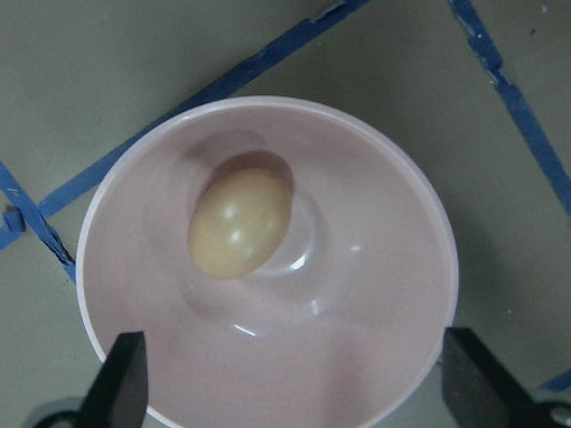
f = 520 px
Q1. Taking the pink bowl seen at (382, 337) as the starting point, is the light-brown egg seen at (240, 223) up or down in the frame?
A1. up

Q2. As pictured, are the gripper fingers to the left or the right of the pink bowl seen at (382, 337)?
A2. left

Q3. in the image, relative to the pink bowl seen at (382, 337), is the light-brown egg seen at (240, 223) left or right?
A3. left

